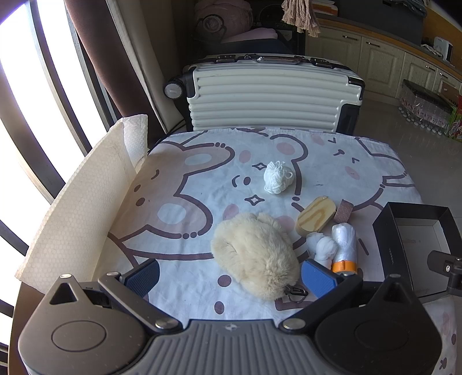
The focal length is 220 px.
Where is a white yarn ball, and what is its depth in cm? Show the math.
Pixel: (278, 176)
Opposite edges: (264, 189), (287, 166)
Span in the image = sqrt((287 - 264)^2 + (189 - 166)^2) = 33 px
Real span: about 6.4 cm
Depth = focal length * real span / span in the image = 220 * 6.4 / 33 = 42.7 cm
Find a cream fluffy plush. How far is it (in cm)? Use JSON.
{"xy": [251, 246], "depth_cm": 27.8}
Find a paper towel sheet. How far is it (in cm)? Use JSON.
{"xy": [68, 242], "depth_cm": 28.4}
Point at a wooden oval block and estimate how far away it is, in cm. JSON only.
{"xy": [315, 216], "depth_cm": 35.5}
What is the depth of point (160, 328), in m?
0.057
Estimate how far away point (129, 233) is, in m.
0.404
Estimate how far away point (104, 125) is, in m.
0.528
